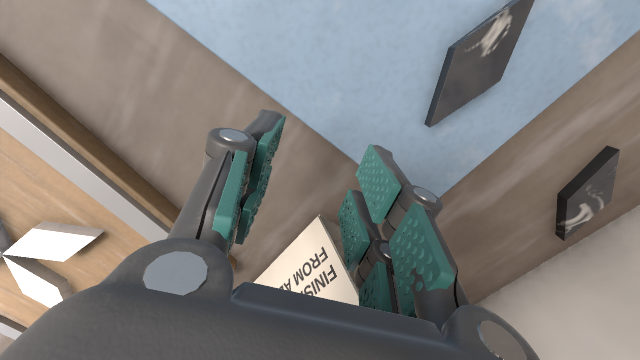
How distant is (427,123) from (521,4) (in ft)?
0.251

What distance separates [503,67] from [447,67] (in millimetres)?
33

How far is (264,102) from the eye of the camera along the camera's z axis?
181 mm

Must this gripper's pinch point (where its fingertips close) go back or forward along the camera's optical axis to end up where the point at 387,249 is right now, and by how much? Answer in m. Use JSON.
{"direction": "back", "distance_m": 0.021}

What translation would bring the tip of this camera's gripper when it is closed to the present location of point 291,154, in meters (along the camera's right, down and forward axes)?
(-0.020, -0.023, 0.070)

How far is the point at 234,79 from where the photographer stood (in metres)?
0.173

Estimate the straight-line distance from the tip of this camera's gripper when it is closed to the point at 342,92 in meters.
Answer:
0.075

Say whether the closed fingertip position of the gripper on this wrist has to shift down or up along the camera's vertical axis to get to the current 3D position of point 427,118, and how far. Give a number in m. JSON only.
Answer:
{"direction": "up", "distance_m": 0.045}

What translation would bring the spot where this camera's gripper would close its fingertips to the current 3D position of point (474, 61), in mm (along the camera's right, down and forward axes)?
(96, -74, 21)

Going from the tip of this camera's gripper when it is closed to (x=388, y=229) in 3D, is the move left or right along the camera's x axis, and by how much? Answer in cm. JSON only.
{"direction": "right", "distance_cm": 3.0}

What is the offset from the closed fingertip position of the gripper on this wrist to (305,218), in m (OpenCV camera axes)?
(-0.010, 0.033, 0.100)

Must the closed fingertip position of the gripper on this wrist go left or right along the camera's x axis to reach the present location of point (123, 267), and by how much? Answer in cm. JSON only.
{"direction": "left", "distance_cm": 2.4}

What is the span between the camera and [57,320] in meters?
0.026

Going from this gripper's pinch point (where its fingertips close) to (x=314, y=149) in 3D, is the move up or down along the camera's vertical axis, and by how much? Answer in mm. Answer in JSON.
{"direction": "up", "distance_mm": 26}

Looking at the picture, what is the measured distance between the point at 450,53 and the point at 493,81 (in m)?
0.033

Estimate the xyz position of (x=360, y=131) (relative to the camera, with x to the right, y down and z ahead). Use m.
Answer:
(0.029, -0.035, 0.180)

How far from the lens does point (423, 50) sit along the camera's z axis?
0.512 ft

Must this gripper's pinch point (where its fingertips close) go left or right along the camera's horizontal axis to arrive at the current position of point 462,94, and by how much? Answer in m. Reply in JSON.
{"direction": "right", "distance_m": 0.094}

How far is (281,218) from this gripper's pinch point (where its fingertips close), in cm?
11.0

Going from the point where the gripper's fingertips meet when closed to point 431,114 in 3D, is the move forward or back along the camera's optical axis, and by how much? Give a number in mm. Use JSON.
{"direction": "forward", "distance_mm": 39}
